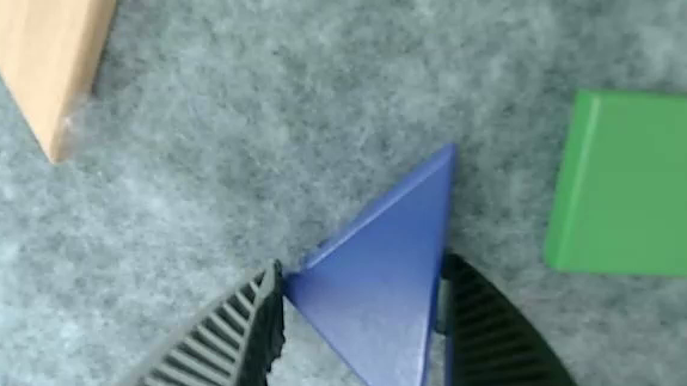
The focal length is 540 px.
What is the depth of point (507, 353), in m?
0.095
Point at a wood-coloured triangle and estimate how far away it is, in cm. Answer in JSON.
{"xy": [38, 7], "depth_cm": 9.5}
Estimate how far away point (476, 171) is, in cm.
11.3
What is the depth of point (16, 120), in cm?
11.2
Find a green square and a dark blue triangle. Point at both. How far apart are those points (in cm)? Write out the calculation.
Green square: at (639, 193), depth: about 10.4 cm
Dark blue triangle: at (366, 288), depth: about 11.3 cm
Offset across the image: about 5.6 cm
Depth offset = 11.3 - 10.4 = 0.9 cm
Distance = sqrt(offset across the image^2 + depth offset^2) = sqrt(5.6^2 + 0.9^2) = 5.7 cm
